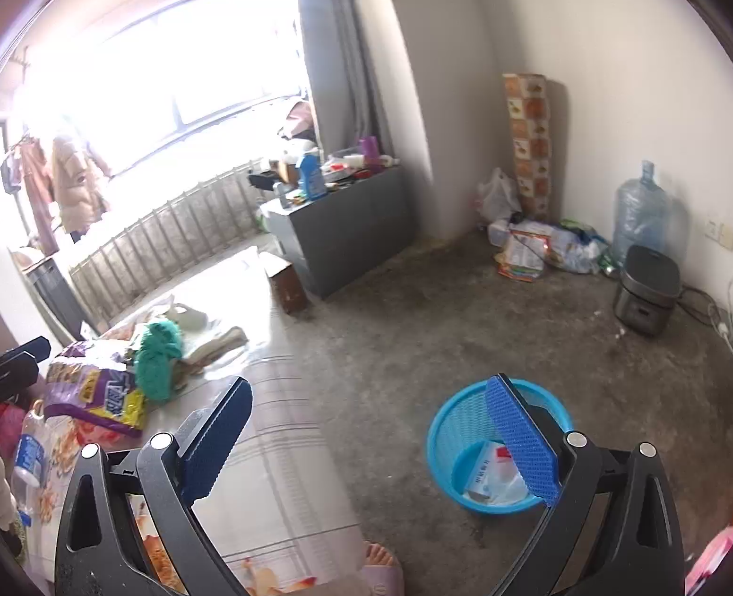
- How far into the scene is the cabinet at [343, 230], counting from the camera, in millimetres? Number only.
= 1130
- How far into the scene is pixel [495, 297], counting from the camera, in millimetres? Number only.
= 950
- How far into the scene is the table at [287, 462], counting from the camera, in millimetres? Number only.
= 195
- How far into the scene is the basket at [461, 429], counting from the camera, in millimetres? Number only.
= 511
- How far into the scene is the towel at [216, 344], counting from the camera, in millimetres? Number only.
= 321
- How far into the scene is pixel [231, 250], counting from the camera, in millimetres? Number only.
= 2028
